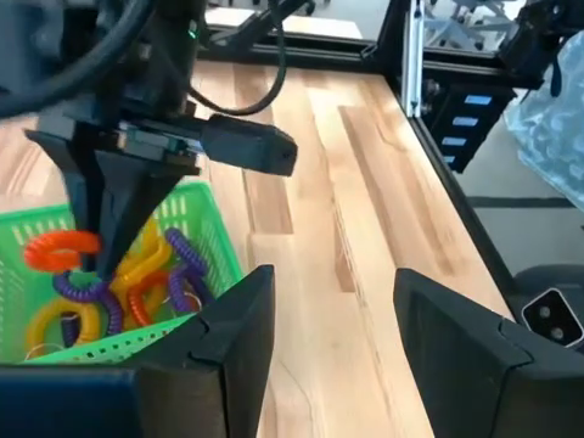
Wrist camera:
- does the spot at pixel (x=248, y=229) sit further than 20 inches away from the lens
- Nope
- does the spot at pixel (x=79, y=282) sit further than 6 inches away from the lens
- Yep
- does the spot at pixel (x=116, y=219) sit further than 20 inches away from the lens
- Nope
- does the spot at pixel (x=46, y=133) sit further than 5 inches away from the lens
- Yep
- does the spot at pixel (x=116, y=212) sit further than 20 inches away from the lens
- Nope
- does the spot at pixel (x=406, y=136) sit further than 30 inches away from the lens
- Nope
